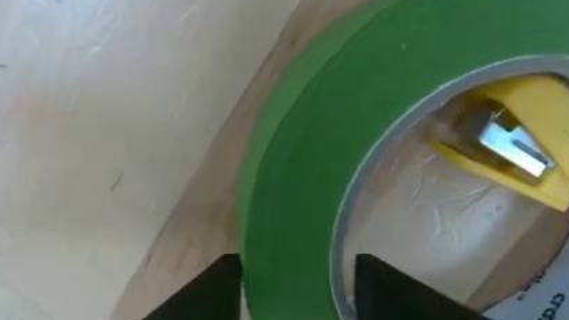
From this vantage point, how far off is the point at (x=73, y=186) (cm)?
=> 10.6 cm.
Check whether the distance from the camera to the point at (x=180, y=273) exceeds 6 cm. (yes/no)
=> Yes.
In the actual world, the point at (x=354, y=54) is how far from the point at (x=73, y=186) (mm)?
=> 72 mm.
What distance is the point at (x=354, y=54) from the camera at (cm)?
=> 8.4 cm.
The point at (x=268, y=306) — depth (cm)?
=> 9.5 cm.
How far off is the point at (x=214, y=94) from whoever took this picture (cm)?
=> 10.6 cm.
